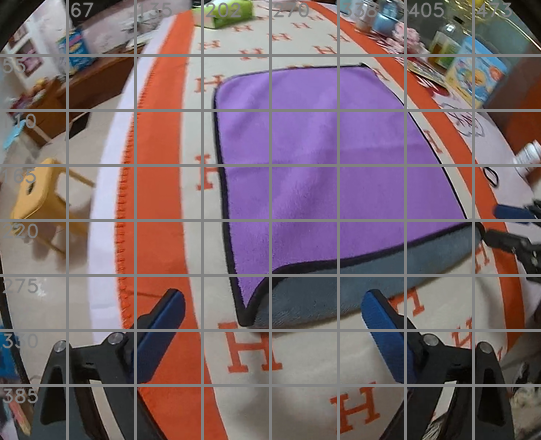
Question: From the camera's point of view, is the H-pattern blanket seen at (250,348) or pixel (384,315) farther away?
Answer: The H-pattern blanket seen at (250,348).

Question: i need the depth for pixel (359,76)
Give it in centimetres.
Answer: ~30.1 centimeters.

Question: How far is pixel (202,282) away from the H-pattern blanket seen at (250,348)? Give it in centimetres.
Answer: ~7.0 centimeters.

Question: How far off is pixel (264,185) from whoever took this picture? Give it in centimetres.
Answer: ~21.6 centimeters.

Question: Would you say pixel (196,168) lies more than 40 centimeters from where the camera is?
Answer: No.

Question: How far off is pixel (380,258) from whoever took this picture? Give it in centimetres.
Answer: ~18.7 centimeters.

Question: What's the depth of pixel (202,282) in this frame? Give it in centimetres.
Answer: ~18.4 centimeters.

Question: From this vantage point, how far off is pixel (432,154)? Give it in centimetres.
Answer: ~24.7 centimeters.

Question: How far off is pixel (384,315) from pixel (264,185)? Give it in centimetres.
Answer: ~16.2 centimeters.

